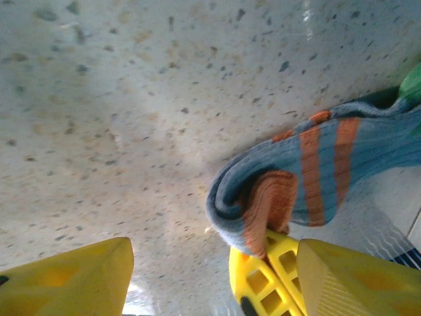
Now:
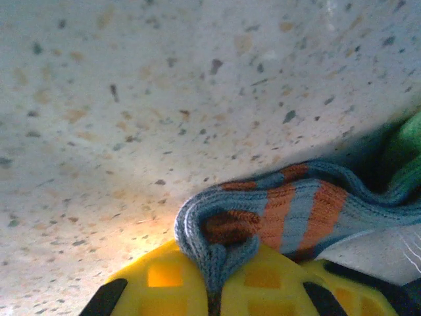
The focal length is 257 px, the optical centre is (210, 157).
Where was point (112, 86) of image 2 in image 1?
[170, 18]
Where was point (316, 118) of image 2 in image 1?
[303, 72]
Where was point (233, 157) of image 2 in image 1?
[240, 96]
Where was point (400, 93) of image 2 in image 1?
[363, 60]
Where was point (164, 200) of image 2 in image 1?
[184, 129]
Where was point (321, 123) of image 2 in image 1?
[306, 76]
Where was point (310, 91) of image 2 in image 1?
[300, 47]
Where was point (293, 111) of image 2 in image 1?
[287, 62]
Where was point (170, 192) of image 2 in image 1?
[190, 122]
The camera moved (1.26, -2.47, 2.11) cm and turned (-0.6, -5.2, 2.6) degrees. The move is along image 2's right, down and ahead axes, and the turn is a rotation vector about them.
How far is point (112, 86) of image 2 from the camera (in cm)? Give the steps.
Match in image 1: (170, 18)
Lens distortion: small
Without the rotation = (170, 18) rotated by (0.6, 5.2, -2.6) degrees = (187, 17)
Parallax in x = 187 - 112 = 75 px
Pixels from centre = 187 - 210 = -23 px
Depth = (focal length * move right - pixels from centre * move ahead) / parallax = (257 * 1.26 - (-23) * 2.11) / 75 = (323.82 - (-48.53)) / 75 = 372.35 / 75 = 5.0 cm
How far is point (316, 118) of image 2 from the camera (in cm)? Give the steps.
Match in image 1: (303, 72)
Lens distortion: small
Without the rotation = (303, 72) rotated by (0.6, 5.2, -2.6) degrees = (326, 61)
Parallax in y = 61 - 118 = -57 px
Pixels from centre = 61 - 157 = -96 px
Depth = (focal length * move down - pixels from centre * move ahead) / parallax = (257 * (-2.47) - (-96) * 2.11) / (-57) = (-634.79 - (-202.56)) / (-57) = -432.23 / (-57) = 7.6 cm
